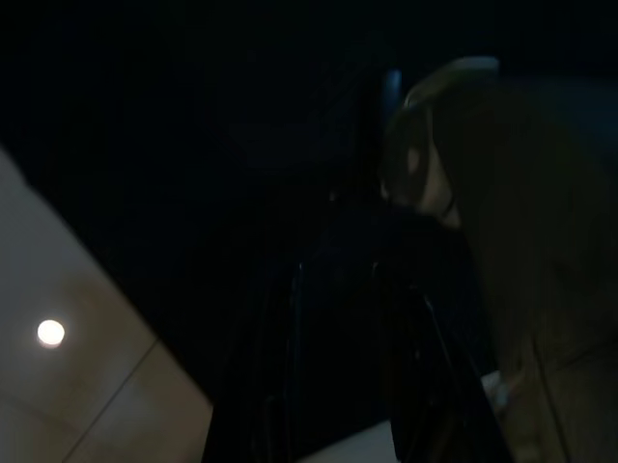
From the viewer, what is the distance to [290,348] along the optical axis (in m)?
0.076

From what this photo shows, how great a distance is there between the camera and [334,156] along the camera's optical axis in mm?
606

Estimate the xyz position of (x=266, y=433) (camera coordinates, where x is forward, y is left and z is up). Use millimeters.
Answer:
(63, 7, -33)

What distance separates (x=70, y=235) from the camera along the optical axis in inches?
24.76

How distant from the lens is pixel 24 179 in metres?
0.589

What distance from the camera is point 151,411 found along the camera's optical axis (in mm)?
769

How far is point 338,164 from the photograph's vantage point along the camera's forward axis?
0.609 metres

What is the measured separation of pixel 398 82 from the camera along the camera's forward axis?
1.812 ft

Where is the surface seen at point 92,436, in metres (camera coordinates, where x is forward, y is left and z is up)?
(0.780, 0.442, -0.418)

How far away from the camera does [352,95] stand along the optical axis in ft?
1.894

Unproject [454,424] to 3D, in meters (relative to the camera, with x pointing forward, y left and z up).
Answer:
(0.064, -0.023, -0.032)

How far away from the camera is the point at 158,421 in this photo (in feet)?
2.547
